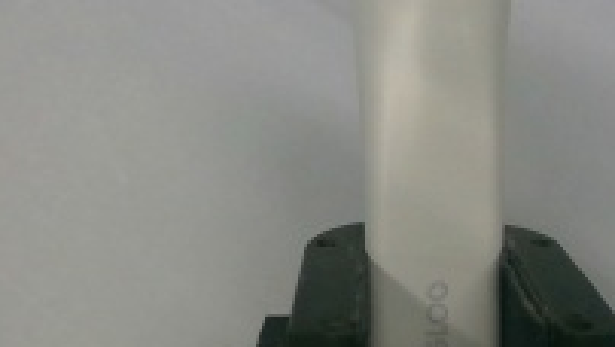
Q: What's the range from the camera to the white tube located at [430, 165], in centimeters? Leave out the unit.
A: 9.1
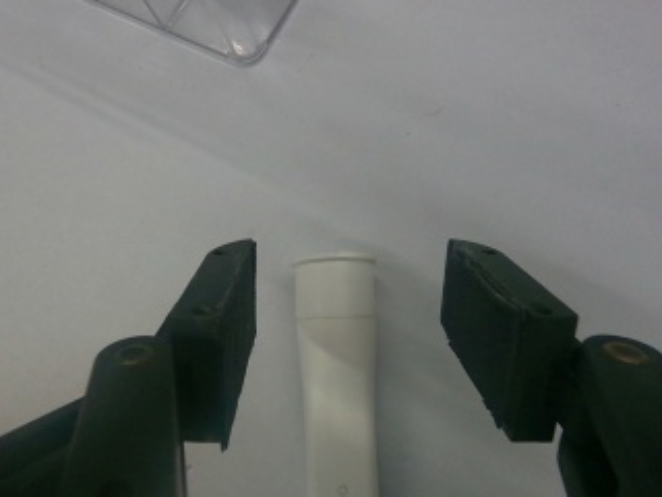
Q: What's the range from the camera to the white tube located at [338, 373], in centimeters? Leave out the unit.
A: 14.2
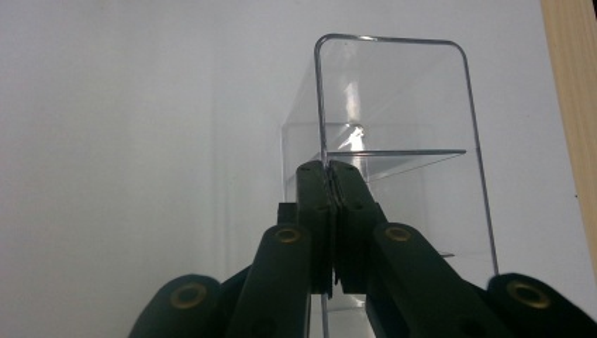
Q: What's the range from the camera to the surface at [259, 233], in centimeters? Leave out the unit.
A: 19.2
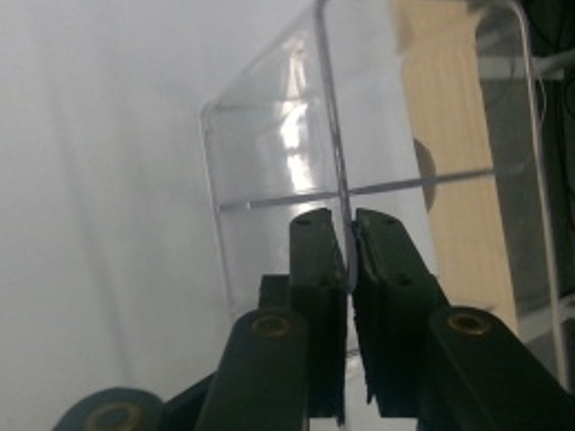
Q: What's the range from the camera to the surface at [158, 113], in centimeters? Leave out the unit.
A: 18.0
